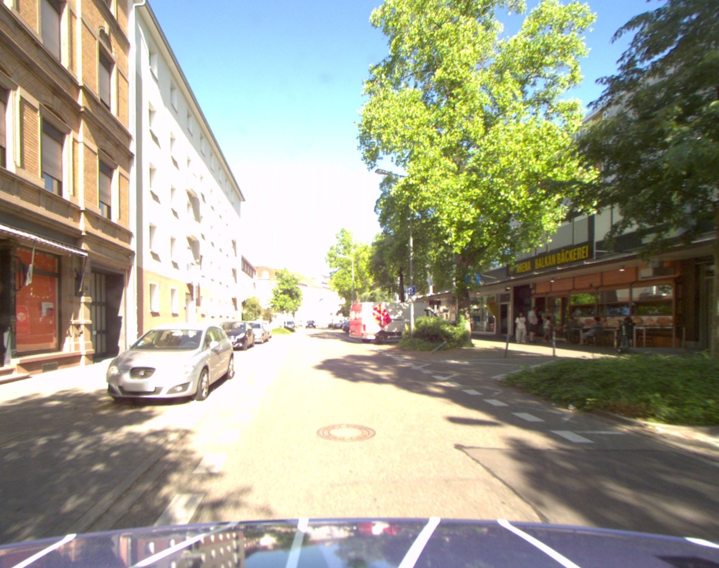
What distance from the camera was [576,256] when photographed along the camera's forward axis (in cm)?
1883

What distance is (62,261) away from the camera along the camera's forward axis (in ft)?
36.0

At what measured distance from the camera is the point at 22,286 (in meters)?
9.51

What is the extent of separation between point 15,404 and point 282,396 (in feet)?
17.5

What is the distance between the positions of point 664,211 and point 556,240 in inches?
624

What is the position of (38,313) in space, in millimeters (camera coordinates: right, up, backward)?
(-9446, -826, -10128)

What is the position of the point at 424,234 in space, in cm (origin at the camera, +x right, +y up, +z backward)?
(327, 258, -2224)

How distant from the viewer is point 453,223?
53.1 feet

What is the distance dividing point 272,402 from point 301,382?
7.75 ft

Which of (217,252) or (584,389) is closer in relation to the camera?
(584,389)

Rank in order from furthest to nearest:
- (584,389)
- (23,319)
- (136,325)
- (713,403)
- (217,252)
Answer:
(217,252) > (136,325) > (23,319) > (584,389) > (713,403)

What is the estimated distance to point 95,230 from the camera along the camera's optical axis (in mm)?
12378

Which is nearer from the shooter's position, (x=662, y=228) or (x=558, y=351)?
(x=662, y=228)

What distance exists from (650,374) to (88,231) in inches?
585

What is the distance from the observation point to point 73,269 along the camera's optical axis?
11194 millimetres

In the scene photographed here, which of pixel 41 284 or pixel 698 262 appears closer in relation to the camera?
pixel 41 284

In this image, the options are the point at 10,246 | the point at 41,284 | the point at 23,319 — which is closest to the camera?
the point at 10,246

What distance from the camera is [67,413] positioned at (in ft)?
20.0

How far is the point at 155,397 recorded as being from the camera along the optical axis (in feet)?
19.5

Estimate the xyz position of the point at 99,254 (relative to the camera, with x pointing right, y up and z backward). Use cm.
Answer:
(-915, 105, -1261)

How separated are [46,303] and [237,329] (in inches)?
352

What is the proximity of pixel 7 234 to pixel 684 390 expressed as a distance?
523 inches

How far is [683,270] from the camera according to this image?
16.3 m
